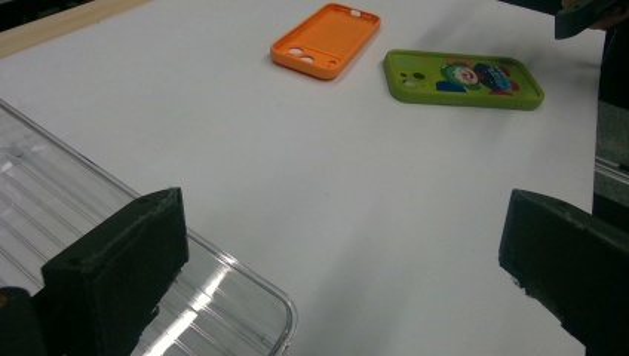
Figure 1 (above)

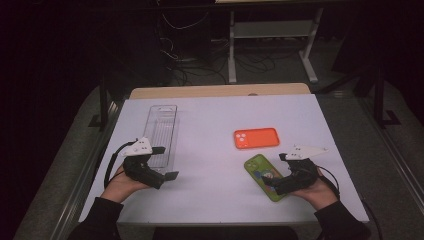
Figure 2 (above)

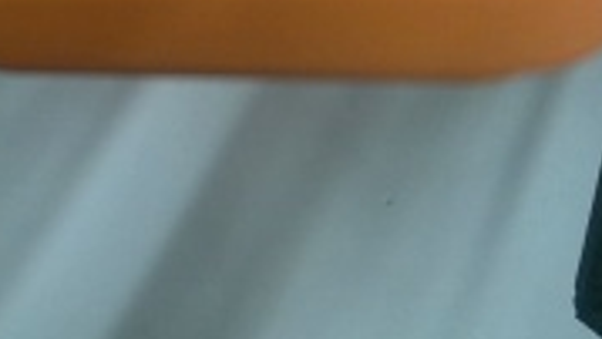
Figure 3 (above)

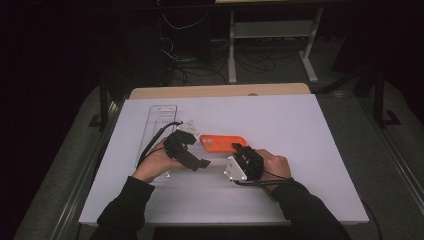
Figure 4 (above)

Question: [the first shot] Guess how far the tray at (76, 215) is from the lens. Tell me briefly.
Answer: Somewhere near 204 mm.

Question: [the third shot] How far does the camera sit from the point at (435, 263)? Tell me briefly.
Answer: It's 202 mm away.

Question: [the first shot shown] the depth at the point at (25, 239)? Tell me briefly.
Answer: It's 192 mm away.

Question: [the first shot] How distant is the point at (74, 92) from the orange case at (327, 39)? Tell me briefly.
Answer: Somewhere around 253 mm.

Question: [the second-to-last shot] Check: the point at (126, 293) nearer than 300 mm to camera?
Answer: yes

